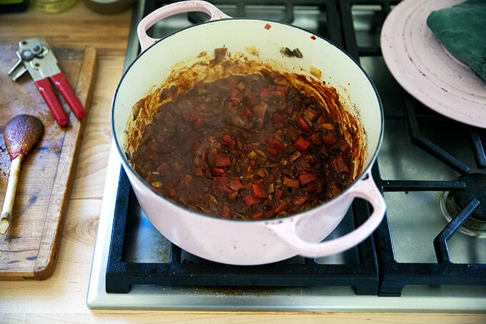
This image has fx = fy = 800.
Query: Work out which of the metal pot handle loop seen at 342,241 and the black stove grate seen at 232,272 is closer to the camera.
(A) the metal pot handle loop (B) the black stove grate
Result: (A) the metal pot handle loop
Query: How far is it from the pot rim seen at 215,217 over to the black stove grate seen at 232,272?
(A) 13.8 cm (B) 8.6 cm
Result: (A) 13.8 cm
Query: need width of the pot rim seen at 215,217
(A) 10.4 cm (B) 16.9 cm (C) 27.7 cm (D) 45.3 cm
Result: (C) 27.7 cm
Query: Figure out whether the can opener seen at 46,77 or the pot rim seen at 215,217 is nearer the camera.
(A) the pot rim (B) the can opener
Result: (A) the pot rim
